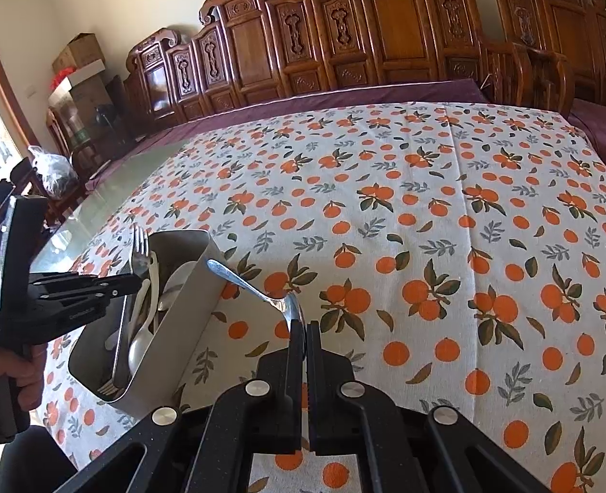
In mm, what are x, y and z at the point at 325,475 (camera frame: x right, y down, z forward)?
(16, 159, 161)

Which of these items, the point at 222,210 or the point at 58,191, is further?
the point at 58,191

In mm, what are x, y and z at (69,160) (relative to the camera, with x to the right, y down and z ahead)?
(-1393, -530, 1315)

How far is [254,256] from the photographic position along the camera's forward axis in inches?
13.62

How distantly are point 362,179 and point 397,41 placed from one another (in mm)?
997

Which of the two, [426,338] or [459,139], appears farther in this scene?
[459,139]

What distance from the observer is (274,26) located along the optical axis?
1.108 m

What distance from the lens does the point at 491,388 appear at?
169 mm

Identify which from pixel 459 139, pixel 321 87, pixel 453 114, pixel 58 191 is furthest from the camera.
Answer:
pixel 58 191

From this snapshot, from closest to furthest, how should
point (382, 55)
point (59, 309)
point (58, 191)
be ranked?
point (59, 309) → point (382, 55) → point (58, 191)

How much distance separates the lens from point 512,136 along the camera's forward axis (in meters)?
0.397

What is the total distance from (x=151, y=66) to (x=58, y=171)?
905 mm

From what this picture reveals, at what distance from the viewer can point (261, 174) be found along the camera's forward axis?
0.494m

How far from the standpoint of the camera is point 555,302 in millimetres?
193

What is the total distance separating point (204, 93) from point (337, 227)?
58.90 inches

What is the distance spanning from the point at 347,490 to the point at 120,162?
174.9cm

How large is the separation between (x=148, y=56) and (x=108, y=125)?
52.0 centimetres

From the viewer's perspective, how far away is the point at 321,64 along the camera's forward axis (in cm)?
114.6

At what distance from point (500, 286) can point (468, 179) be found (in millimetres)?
177

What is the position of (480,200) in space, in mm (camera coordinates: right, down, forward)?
(213, -57, 309)

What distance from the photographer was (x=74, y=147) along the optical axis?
4.719 ft

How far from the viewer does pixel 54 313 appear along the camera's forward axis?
151 mm

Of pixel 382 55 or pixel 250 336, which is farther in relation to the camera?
pixel 382 55
